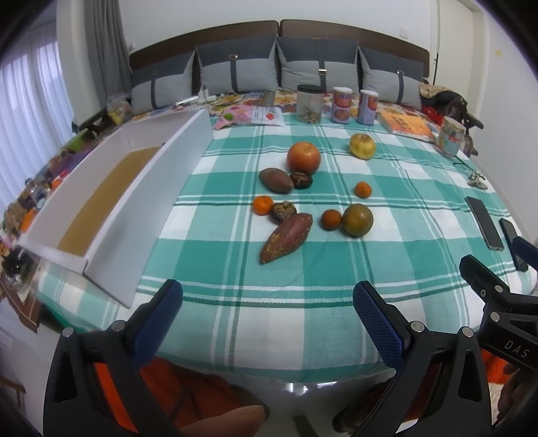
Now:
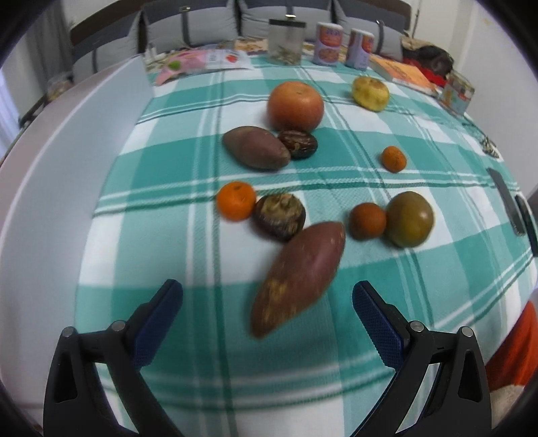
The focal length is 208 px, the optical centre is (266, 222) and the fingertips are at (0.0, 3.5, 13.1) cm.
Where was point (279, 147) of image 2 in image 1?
[288, 180]
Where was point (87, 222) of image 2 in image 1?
[170, 207]
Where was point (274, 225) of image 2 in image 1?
[279, 215]
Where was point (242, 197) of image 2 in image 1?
[265, 202]
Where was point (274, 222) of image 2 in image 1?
[279, 213]
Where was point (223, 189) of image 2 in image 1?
[256, 198]
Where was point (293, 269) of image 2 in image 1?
[282, 228]
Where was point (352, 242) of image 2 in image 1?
[322, 230]
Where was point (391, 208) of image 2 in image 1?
[344, 212]
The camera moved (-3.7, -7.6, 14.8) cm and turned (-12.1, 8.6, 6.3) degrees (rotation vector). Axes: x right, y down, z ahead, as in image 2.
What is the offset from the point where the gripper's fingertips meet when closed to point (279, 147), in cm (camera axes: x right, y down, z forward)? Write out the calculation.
In image 1: (288, 180)
Lens distortion: small
Corrected for the turn = (288, 180) rotated by (12.1, -8.6, -6.3) degrees = (249, 131)
Shift in x = 249 - 279 = -30 px
Pixels from centre = 249 - 266 = -17 px
Depth = (focal length * move right - pixels from centre * move ahead) / shift = (208 * (-3.7) - (-17) * 14.8) / (-30) = (-769.6 - (-251.6)) / (-30) = -518 / (-30) = 17.3 cm
Right of the camera ≈ 1.1 cm
Down from the camera ≈ -6.5 cm
From the fingertips = (right, down, depth) - fingertips = (1.1, -6.5, 17.3) - (0.0, 3.5, 13.1) = (1.1, -10.0, 4.2) cm
Between the fingers? no
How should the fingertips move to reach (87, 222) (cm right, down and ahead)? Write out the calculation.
In image 1: (170, 207)
Lens distortion: large, but it has little effect on this depth
Corrected for the turn = (170, 207) rotated by (12.1, -8.6, -6.3) degrees = (121, 172)
Shift in y = 172 - 222 = -50 px
Pixels from centre = 172 - 222 = -50 px
Depth = (focal length * move down - pixels from centre * move ahead) / shift = (208 * (-7.6) - (-50) * 14.8) / (-50) = (-1580.8 - (-740)) / (-50) = -840.8 / (-50) = 16.8 cm
Right of the camera ≈ -20.0 cm
Down from the camera ≈ 0.0 cm
From the fingertips = (right, down, depth) - fingertips = (-20.0, 0.0, 16.8) - (0.0, 3.5, 13.1) = (-20.0, -3.5, 3.7) cm
Between the fingers? no
